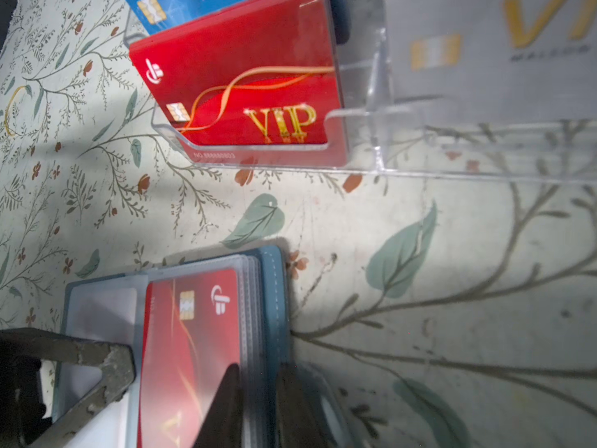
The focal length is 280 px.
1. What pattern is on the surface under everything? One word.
Leaves
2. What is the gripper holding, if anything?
Nothing clearly in its grip
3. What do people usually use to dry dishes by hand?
A tea towel
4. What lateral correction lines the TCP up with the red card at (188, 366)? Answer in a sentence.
The lateral offset of the red card at (188, 366) from the gripper fingertips is 28 mm left.
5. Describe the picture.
Red, blue and silver cards sit in a clear plastic holder on a leaf-patterned surface, with another red card in a blue-edged card wallet near the dark gripper.
